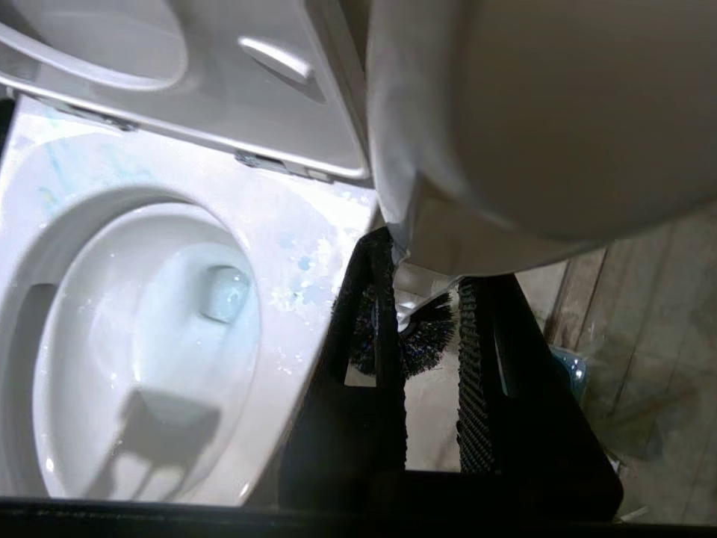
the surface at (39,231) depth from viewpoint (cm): 50.4
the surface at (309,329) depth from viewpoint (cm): 44.7
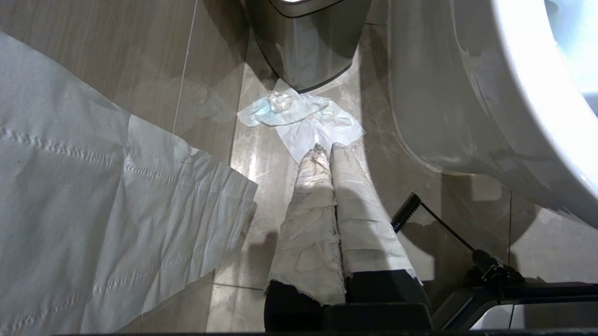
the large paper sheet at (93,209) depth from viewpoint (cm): 11.7
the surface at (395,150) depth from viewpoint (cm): 66.4
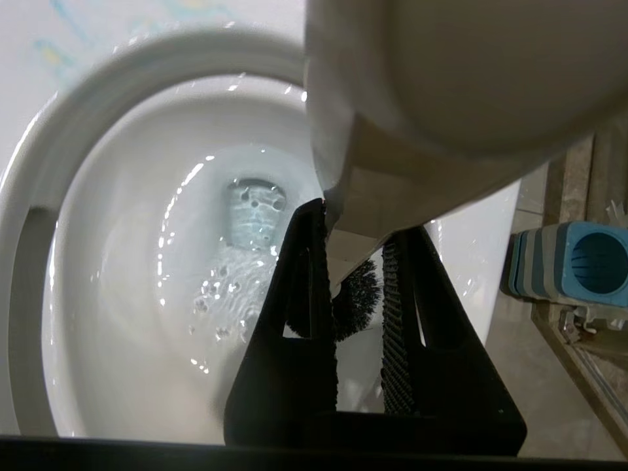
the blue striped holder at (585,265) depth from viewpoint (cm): 55.4
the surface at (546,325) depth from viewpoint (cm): 67.7
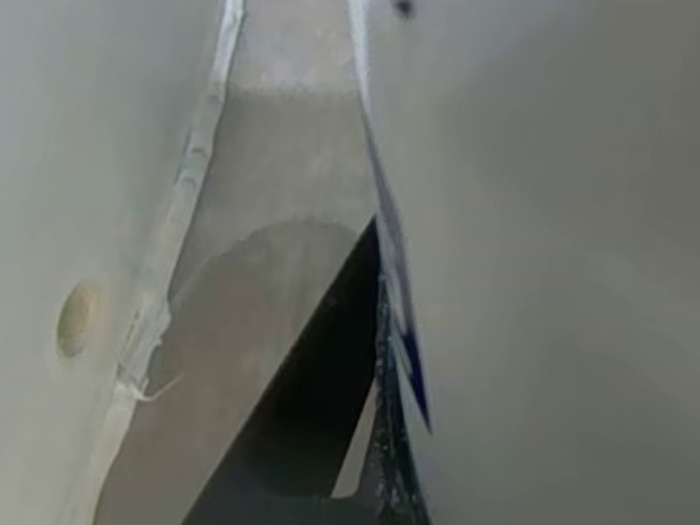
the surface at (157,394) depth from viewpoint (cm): 27.3
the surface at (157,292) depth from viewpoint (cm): 28.0
